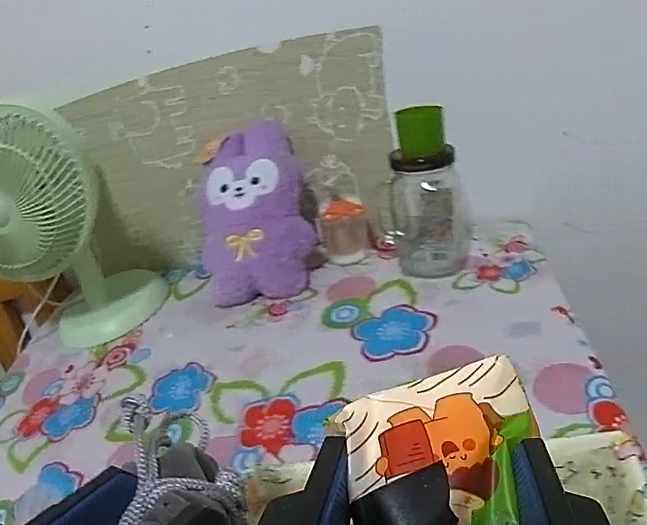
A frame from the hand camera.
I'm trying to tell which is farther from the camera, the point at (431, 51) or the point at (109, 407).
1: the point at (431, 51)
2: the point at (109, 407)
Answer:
1
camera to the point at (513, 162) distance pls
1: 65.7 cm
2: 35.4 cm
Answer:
1
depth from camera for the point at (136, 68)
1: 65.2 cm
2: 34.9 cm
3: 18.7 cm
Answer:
1
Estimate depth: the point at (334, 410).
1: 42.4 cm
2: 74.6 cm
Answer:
1
